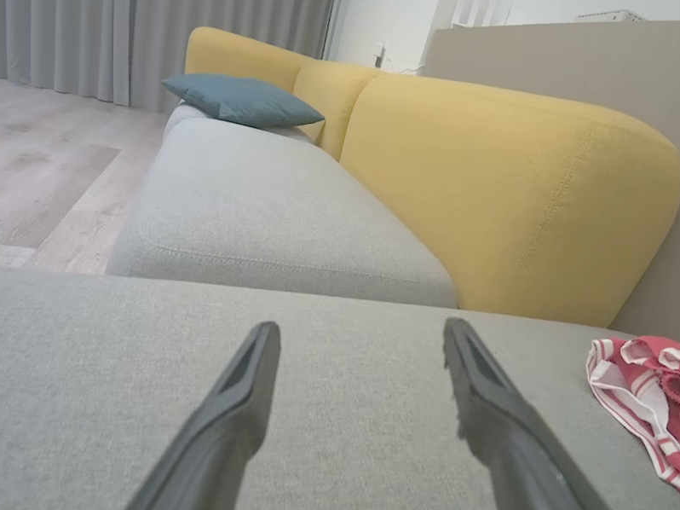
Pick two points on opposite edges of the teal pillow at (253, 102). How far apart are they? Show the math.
Real size ≈ 66.5 cm
Edge pixels: (162, 81), (323, 119)
Size in pixels = √((323 - 162)² + (119 - 81)²) = 165 px
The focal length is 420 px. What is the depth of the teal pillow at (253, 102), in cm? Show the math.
Distance from the camera = focal length × real size / size in pixels = 420 × 66.5 / 165 = 169.3 cm
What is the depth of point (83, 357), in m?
0.283
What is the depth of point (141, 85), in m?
3.138
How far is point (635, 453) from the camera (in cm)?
34.9
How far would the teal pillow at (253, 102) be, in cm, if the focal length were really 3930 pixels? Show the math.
Distance from the camera = focal length × real size / size in pixels = 3930 × 66.5 / 165 = 1583.9 cm
